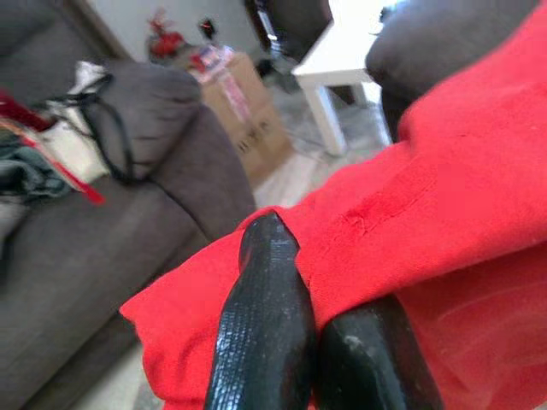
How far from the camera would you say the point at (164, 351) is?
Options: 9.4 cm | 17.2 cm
9.4 cm
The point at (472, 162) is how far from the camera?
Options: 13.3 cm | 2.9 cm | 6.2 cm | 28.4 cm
6.2 cm
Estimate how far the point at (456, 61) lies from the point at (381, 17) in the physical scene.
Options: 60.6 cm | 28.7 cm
60.6 cm
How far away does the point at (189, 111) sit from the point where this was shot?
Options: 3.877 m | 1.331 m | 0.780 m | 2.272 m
0.780 m
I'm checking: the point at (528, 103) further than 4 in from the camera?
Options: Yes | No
No
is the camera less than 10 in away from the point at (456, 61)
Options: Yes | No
No
